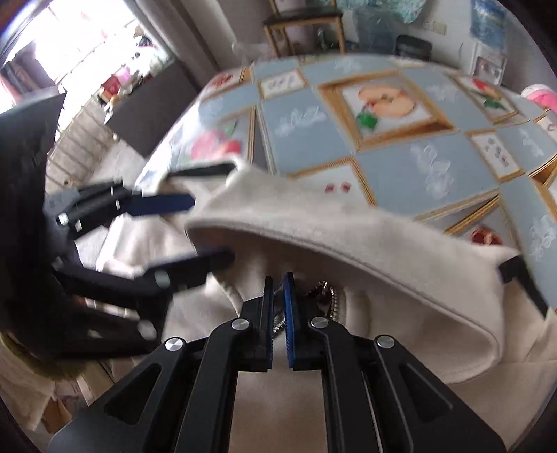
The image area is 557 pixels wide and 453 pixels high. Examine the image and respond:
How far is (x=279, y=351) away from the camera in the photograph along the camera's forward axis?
11.8 centimetres

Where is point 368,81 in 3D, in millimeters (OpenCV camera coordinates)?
(118, -191, 206)

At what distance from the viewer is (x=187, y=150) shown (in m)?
0.248

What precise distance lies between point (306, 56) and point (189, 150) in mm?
254

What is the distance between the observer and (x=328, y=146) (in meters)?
0.183

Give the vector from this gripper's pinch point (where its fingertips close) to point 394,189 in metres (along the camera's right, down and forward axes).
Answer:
(0.092, -0.069, 0.019)

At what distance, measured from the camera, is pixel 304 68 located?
25.6 centimetres

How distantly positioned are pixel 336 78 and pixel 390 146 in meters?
0.142

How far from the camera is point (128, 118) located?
3.030 feet

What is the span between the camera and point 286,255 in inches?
4.72

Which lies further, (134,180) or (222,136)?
(134,180)

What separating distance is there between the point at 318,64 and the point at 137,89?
1.168m

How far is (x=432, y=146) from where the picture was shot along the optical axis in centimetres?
15.1

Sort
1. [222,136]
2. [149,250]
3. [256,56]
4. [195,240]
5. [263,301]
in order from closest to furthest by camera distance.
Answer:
1. [263,301]
2. [195,240]
3. [149,250]
4. [222,136]
5. [256,56]

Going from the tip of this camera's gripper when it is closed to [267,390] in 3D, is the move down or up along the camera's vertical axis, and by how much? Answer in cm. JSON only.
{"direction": "down", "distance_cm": 6.4}

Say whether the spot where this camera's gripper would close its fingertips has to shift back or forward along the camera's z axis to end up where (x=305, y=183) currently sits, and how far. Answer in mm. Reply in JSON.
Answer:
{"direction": "forward", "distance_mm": 44}

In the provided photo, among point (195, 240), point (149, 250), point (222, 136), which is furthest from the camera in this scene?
point (222, 136)

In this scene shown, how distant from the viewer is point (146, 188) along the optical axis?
217mm

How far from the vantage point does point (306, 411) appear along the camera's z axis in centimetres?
9.5

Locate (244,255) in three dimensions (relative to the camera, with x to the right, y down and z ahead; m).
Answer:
(-0.019, 0.015, 0.125)

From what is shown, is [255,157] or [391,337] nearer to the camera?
[391,337]

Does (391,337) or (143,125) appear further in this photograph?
(143,125)

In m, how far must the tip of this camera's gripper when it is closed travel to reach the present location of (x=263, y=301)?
0.035

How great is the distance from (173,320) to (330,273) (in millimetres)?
124

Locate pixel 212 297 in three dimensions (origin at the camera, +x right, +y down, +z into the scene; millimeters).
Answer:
(-45, 46, 139)

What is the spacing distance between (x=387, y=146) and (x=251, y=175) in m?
0.126

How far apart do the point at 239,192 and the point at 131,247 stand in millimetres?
148
